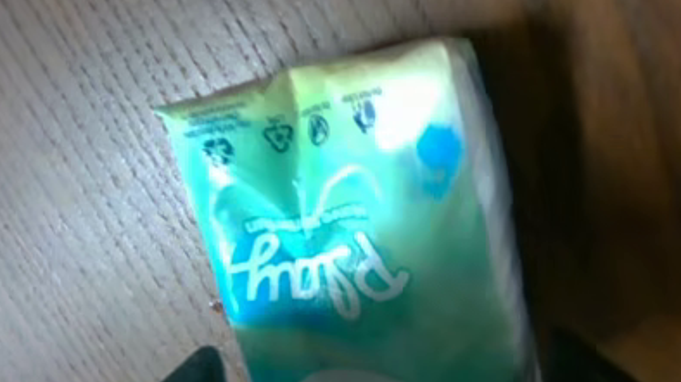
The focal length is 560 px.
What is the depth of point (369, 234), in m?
0.08
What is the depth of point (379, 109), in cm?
7.7
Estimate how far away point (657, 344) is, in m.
0.11
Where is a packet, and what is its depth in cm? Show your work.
Location: (337, 156)
Edge pixels: (231, 320), (514, 250)
Size in the image = √((514 − 231)² + (320 − 250)²) = 292 px
Real size ≈ 4.6 cm
Distance from the camera = focal length × real size / size in the image = 560 × 4.6 / 292 = 8.8 cm
